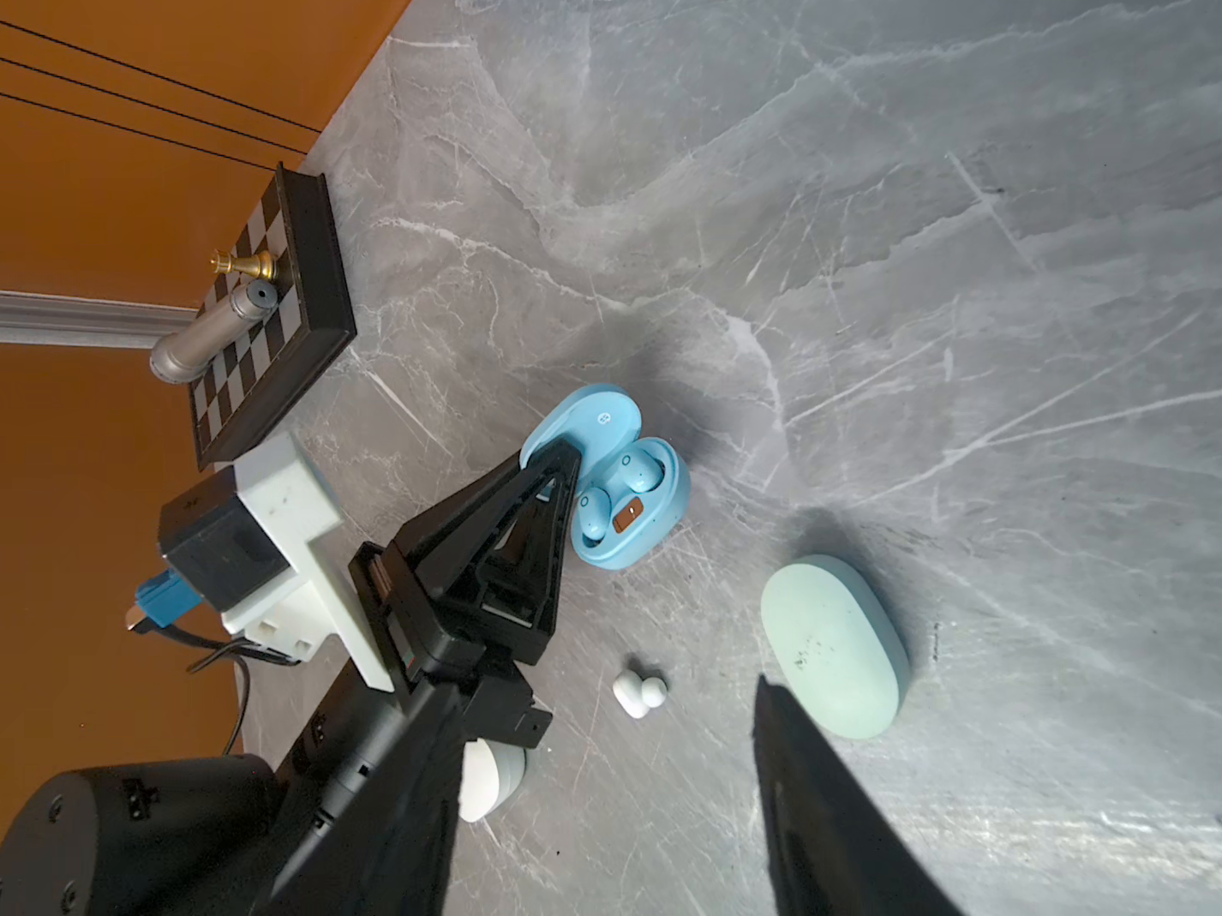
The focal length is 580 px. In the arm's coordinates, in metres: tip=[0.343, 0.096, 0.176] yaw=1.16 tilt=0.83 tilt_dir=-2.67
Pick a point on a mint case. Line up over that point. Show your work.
Mint case: at (832, 643)
Spot straight below the gripper: (892, 543)
Gap right in the picture ≈ -0.014 m
Gap up in the picture ≈ -0.031 m
Picture right, in the arm's axes = (cos(yaw), sin(yaw)) = (cos(1.16), sin(1.16)) = (0.399, 0.917)
Picture up, in the arm's axes = (-sin(yaw), cos(yaw)) = (-0.917, 0.399)
Move = gap right * picture right + gap up * picture up = -0.014 * (0.399, 0.917) + (-0.031) * (-0.917, 0.399) = (0.023, -0.025) m
Goal = tip + move = (0.343, 0.096) + (0.023, -0.025) = (0.366, 0.071) m
Length of the move = sqrt(0.023^2 + (-0.025)^2) = 0.034 m
Lined up before moving (within 0.02 m)? 0.034 >= 0.02, so no
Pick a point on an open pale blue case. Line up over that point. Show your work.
Open pale blue case: at (609, 553)
Spot straight below the gripper: (892, 543)
Gap right in the picture ≈ -0.094 m
Gap up in the picture ≈ -0.008 m
Picture right, in the arm's axes = (cos(yaw), sin(yaw)) = (cos(1.16), sin(1.16)) = (0.399, 0.917)
Picture up, in the arm's axes = (-sin(yaw), cos(yaw)) = (-0.917, 0.399)
Move = gap right * picture right + gap up * picture up = -0.094 * (0.399, 0.917) + (-0.008) * (-0.917, 0.399) = (-0.030, -0.089) m
Goal = tip + move = (0.343, 0.096) + (-0.030, -0.089) = (0.313, 0.007) m
Length of the move = sqrt((-0.030)^2 + (-0.089)^2) = 0.094 m
Lined up before moving (within 0.02 m)? 0.094 >= 0.02, so no
